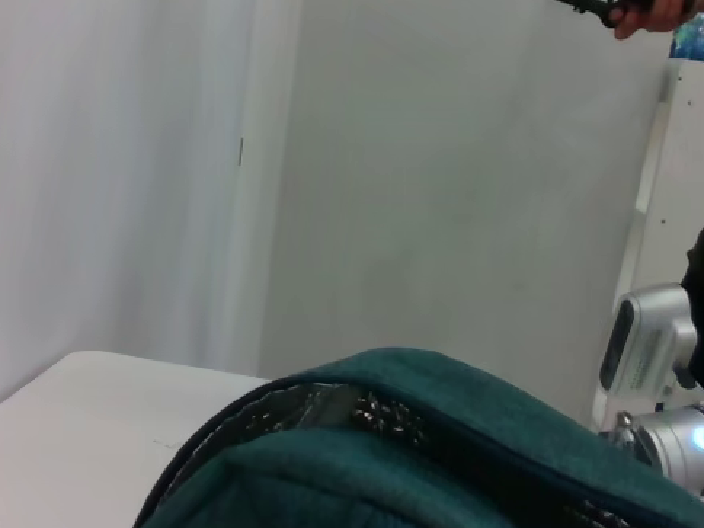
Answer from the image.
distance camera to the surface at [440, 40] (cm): 158
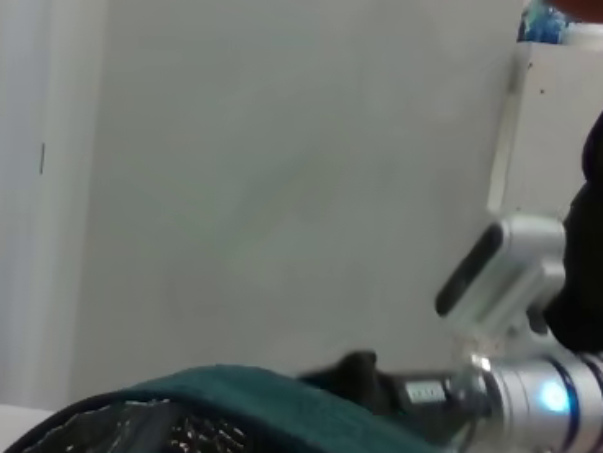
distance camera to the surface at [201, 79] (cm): 161
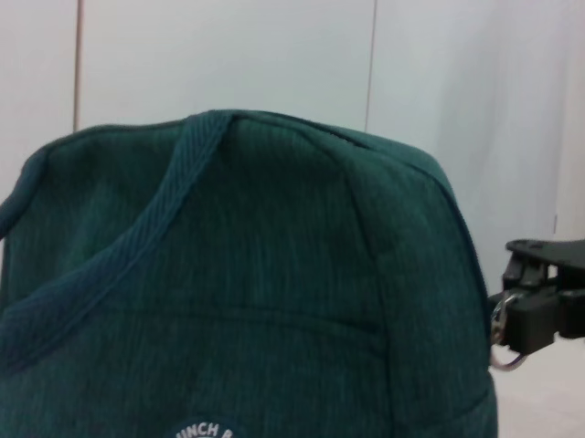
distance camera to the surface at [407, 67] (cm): 75
